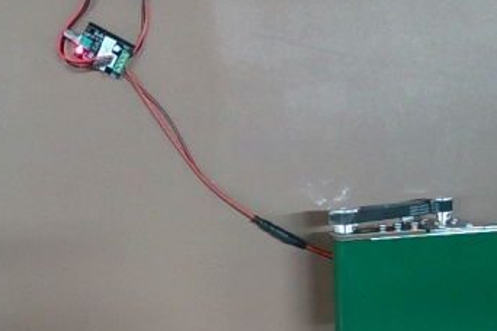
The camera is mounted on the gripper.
A gripper closing on the small circuit board at (102,45) needs an opening of about 35 millimeters.
The physical length of the small circuit board at (102,45) comes to roughly 51 millimeters.
Measured from the camera, the small circuit board at (102,45) is 525 millimeters away.
